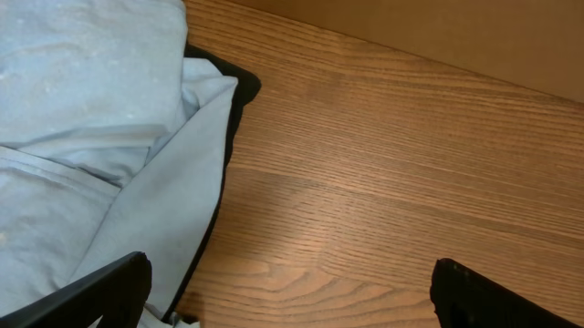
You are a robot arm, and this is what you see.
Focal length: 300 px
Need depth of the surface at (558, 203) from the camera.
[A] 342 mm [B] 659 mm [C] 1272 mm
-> [A] 342 mm
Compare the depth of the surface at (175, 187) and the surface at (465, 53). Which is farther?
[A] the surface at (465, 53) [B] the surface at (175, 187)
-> [A] the surface at (465, 53)
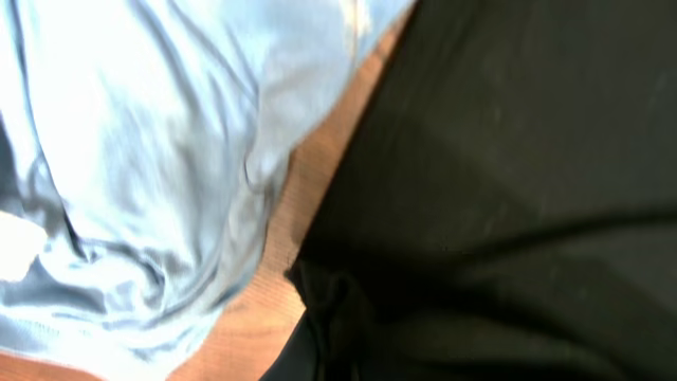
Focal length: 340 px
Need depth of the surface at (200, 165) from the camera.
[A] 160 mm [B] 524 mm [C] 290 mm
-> [A] 160 mm
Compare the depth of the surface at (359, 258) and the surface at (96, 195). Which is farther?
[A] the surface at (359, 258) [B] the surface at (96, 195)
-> [A] the surface at (359, 258)
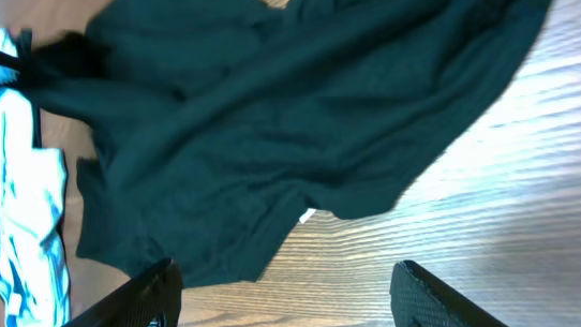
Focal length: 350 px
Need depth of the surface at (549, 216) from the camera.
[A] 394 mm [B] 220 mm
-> [B] 220 mm
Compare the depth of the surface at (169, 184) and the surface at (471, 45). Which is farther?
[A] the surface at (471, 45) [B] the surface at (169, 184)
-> [B] the surface at (169, 184)
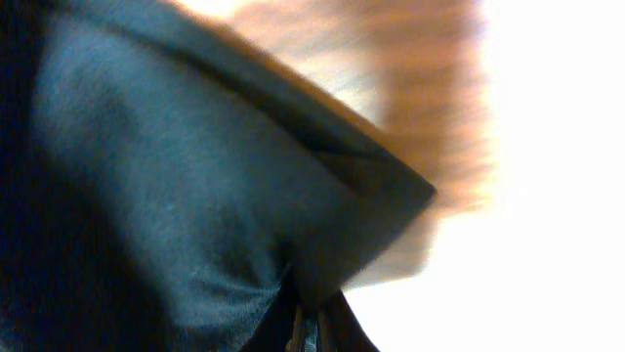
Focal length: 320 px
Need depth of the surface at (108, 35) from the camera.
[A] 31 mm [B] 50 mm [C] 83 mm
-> [C] 83 mm
